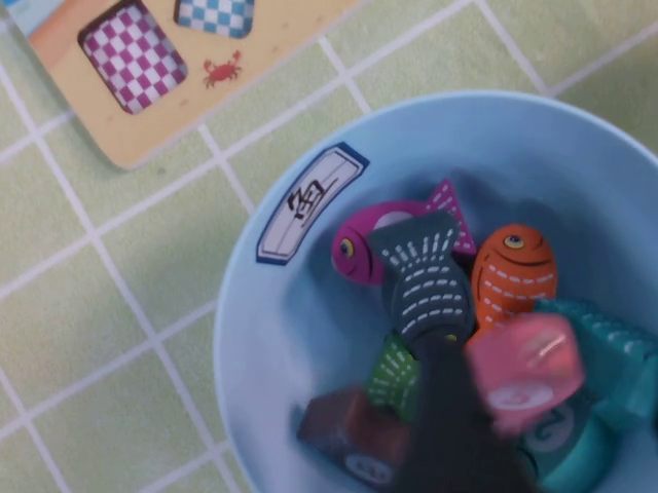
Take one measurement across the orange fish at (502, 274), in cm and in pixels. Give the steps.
True span ~ 2.5 cm
Opposite edges: (472, 289), (551, 252)
Span in pixels = sqrt((551 - 472)**2 + (289 - 252)**2) = 87 px
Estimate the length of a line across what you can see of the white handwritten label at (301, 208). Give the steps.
True span ~ 3.8 cm
Opposite edges: (258, 262), (351, 148)
Span in pixels = sqrt((351 - 258)**2 + (262 - 148)**2) = 147 px
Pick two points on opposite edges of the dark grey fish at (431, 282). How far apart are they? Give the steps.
True span ~ 2.3 cm
Opposite edges: (386, 296), (465, 273)
Span in pixels = sqrt((465 - 386)**2 + (296 - 273)**2) = 82 px
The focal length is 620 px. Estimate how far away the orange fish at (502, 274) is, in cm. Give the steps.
Distance = focal length * true span / span in pixels = 620 * 2.5 / 87 = 17.8 cm
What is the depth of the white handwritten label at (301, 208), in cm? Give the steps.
Distance = focal length * true span / span in pixels = 620 * 3.8 / 147 = 16.0 cm
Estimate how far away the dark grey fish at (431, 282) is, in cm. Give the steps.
Distance = focal length * true span / span in pixels = 620 * 2.3 / 82 = 17.4 cm
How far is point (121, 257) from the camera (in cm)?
20.3
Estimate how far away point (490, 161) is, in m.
0.174
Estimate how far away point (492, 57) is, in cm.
19.7
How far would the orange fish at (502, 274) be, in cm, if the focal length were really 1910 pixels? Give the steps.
Distance = focal length * true span / span in pixels = 1910 * 2.5 / 87 = 54.9 cm
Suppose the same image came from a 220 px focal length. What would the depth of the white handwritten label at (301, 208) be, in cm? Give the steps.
Distance = focal length * true span / span in pixels = 220 * 3.8 / 147 = 5.7 cm
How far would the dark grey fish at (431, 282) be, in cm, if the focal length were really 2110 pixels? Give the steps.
Distance = focal length * true span / span in pixels = 2110 * 2.3 / 82 = 59.2 cm
